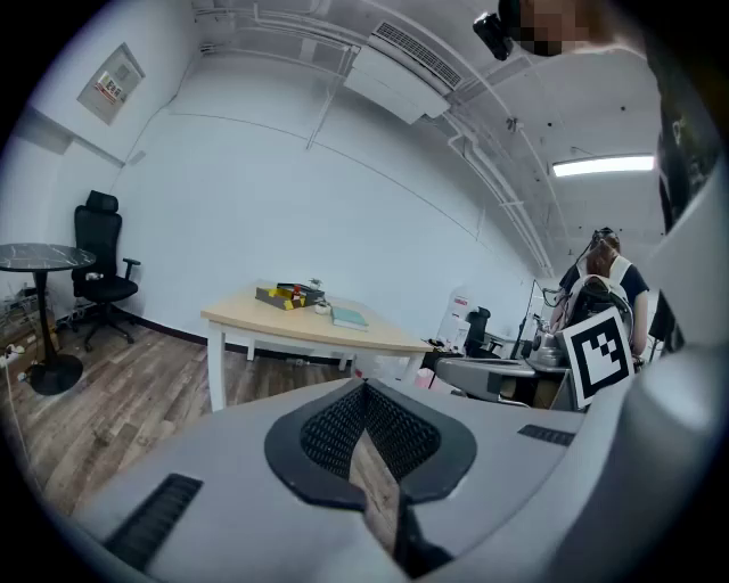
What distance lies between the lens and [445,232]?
6.965 ft

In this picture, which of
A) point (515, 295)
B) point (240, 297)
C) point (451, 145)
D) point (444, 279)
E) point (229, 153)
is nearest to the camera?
point (240, 297)

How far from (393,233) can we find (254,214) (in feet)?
4.545

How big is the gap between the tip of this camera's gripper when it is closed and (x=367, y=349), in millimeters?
621

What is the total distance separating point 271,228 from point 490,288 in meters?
3.469

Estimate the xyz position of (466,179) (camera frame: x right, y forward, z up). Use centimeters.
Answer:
(155.5, 215.3, 173.0)

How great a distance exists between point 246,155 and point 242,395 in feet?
6.542

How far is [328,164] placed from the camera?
4.695ft

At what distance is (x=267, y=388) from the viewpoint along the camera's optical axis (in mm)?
1137

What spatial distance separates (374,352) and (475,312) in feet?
8.241

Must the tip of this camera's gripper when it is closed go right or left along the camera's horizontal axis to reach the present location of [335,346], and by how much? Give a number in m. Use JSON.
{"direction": "left", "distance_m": 0.125}

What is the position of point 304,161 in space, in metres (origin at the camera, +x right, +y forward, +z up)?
(-0.571, 1.340, 1.226)

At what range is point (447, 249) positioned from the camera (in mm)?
2176

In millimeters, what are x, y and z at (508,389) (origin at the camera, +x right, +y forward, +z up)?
(132, 118, -91)

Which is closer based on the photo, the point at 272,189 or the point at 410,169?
the point at 272,189

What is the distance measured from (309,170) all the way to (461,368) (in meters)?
1.836

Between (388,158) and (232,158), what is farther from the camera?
(388,158)

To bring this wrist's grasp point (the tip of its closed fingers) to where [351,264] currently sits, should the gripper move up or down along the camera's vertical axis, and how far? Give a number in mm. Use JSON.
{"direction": "up", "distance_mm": 319}

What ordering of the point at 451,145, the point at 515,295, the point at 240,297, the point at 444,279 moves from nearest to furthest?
the point at 240,297, the point at 451,145, the point at 444,279, the point at 515,295

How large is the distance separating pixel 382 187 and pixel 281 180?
3.313ft

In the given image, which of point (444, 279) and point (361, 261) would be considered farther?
point (444, 279)

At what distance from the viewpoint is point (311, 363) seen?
1.727 metres

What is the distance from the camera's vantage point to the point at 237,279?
130.9 centimetres

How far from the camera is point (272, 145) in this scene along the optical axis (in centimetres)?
119.3

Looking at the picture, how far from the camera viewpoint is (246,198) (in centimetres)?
121.8

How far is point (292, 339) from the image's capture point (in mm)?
573

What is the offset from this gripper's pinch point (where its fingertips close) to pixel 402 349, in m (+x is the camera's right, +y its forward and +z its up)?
(0.165, 0.658, -0.216)
